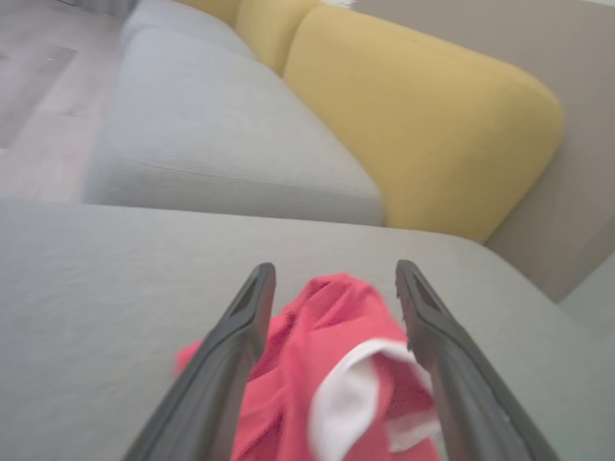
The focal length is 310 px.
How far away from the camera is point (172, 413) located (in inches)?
2.32

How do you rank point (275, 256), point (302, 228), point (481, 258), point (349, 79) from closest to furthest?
point (275, 256) < point (302, 228) < point (481, 258) < point (349, 79)

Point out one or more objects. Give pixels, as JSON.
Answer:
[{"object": "garment", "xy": [320, 372]}]

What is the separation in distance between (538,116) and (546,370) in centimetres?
52.2

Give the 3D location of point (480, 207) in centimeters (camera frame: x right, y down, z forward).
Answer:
(41.0, -5.6, 71.6)

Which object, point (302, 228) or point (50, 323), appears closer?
point (50, 323)

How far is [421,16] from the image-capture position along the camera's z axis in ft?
3.831

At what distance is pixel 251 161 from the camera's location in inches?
23.20

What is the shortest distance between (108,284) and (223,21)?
266.1 cm

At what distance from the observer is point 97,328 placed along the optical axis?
0.209 metres

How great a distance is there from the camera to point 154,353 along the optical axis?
8.15 inches

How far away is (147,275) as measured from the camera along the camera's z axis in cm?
25.8

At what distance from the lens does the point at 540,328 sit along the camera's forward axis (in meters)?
0.405

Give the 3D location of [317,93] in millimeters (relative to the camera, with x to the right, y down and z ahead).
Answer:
(38, -506, 1176)

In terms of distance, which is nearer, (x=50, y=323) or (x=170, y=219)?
(x=50, y=323)

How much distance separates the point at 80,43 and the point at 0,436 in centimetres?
250.4

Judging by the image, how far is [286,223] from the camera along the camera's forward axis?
0.403m

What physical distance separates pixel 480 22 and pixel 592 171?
23.61 inches
